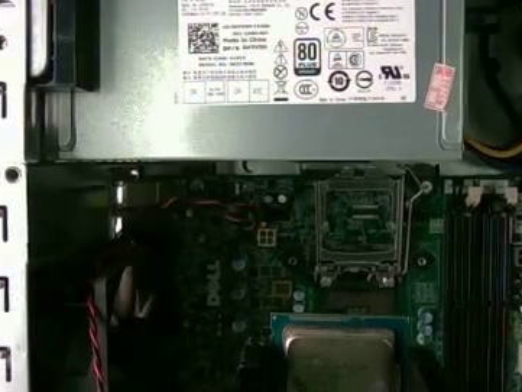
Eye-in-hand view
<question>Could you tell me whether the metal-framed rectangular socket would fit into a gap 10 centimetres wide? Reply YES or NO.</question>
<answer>YES.</answer>
